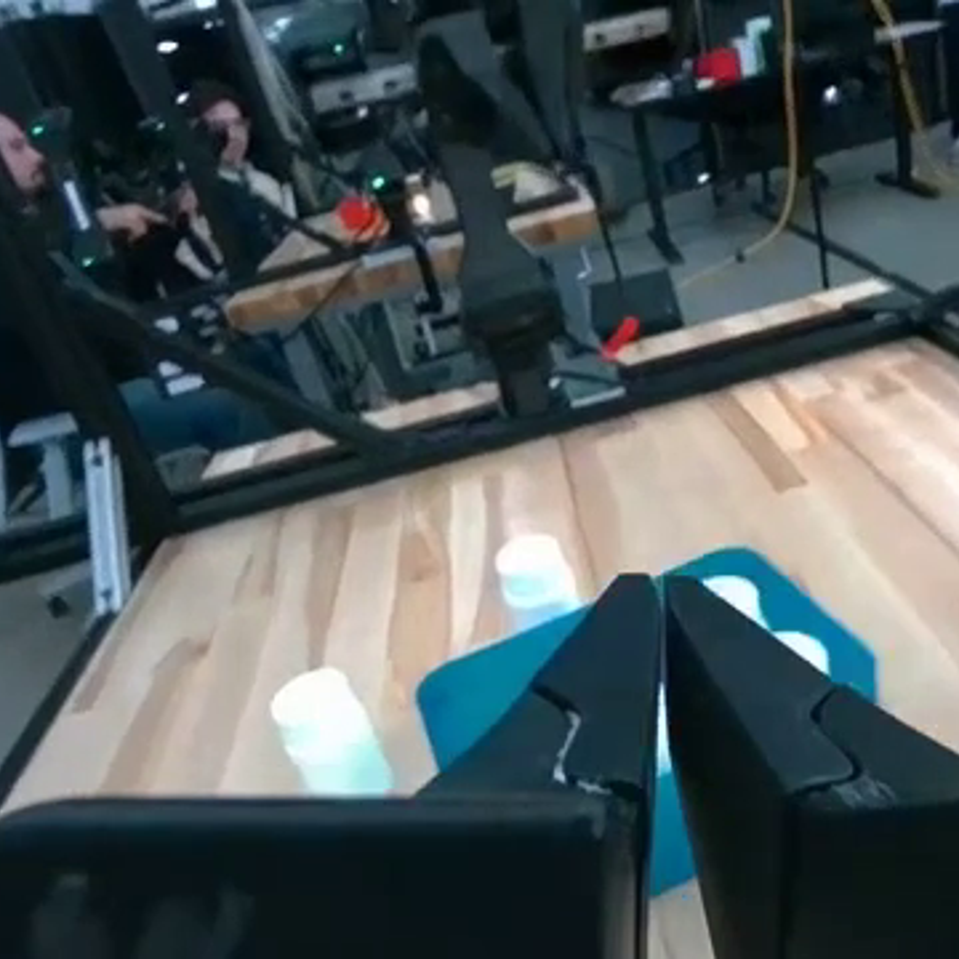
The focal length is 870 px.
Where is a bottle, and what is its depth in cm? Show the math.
Position in the image: (326, 733)
Endpoints: (291, 758), (368, 722)
Apparent span = √((368 − 291)² + (758 − 722)²) = 85 px
True span ≈ 3.9 cm
Depth = focal length × true span ÷ apparent span = 870 × 3.9 ÷ 85 = 39.9 cm
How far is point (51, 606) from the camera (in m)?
2.589
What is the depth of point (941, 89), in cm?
452.7
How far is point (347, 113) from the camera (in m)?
0.405
